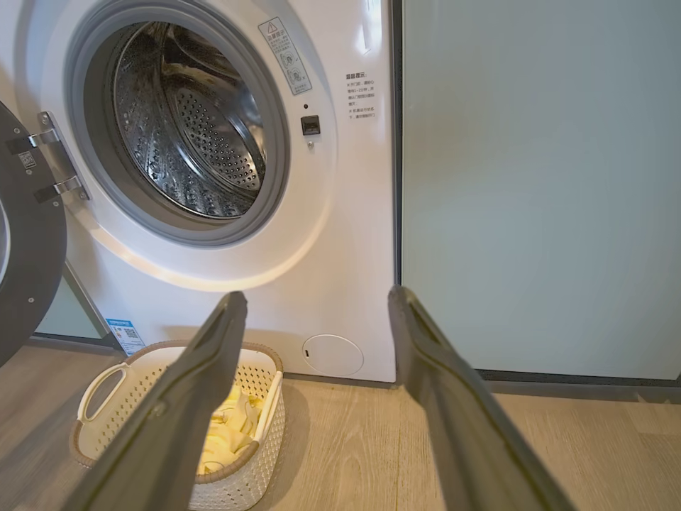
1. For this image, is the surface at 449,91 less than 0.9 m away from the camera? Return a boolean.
True
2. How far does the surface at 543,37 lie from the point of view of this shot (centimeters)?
33.4 cm
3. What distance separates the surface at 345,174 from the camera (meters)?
0.435 m
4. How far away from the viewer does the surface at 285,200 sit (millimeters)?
490 mm
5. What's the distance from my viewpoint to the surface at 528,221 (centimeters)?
43.3 cm
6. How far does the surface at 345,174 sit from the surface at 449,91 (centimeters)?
14.4 cm
